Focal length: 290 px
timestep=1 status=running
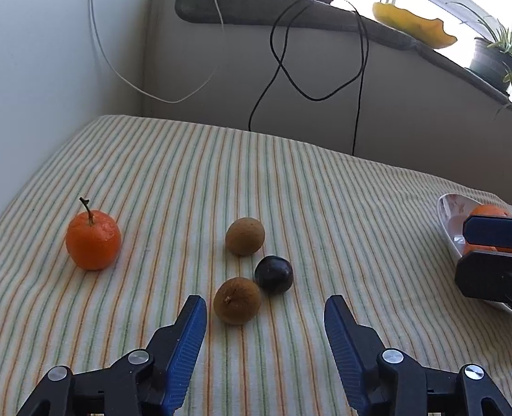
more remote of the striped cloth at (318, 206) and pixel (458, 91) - Pixel (458, 91).
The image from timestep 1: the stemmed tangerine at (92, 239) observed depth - 14.7 centimeters.
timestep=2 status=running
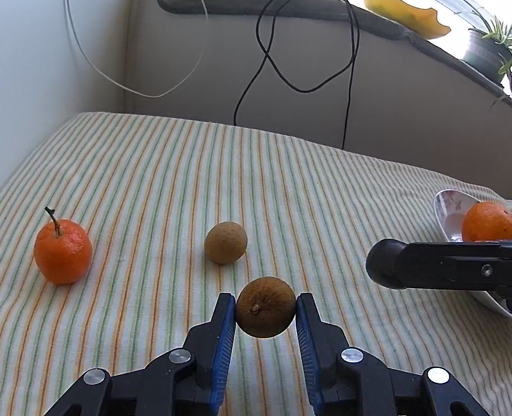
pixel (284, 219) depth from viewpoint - 21.9 centimeters.
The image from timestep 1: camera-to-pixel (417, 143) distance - 53.7 centimeters.
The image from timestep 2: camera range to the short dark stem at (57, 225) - 12.9 centimeters.
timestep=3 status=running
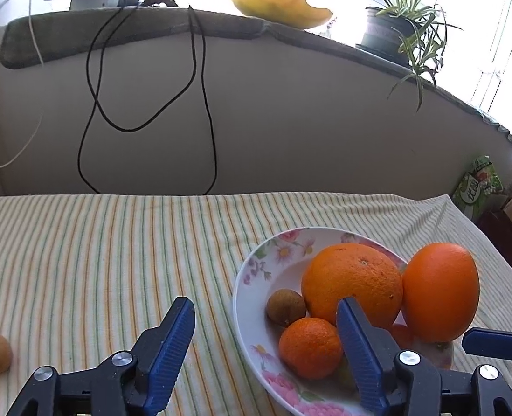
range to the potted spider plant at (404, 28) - 39.3 centimeters.
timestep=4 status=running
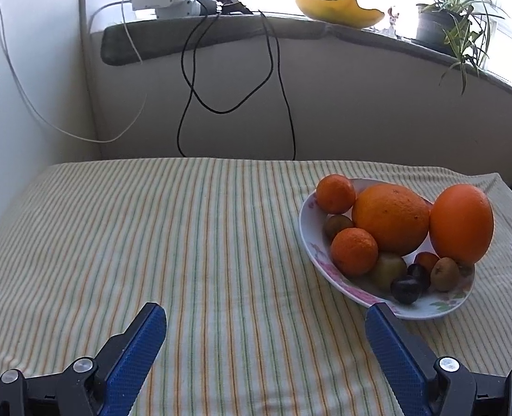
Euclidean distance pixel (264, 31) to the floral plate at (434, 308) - 47.6 centimeters.
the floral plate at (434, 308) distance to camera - 17.6 centimeters.
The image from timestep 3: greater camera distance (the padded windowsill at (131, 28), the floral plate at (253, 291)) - The padded windowsill.
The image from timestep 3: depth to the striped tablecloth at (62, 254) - 19.8 centimeters.
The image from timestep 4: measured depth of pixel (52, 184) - 32.9 centimeters.
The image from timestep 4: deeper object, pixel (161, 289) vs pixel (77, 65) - Pixel (77, 65).
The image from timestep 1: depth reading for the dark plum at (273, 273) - 16.8 centimeters.
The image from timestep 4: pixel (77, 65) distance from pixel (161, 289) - 48.2 centimeters.
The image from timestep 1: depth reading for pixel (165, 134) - 29.8 centimeters.
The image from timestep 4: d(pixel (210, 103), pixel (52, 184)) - 31.3 centimeters.
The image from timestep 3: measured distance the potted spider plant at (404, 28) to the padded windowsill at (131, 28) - 45.1 centimeters.
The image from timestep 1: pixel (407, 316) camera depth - 17.4 centimeters.
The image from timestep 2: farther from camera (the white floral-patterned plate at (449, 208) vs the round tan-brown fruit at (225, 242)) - The white floral-patterned plate.
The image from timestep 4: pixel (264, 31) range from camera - 43.3 centimeters.
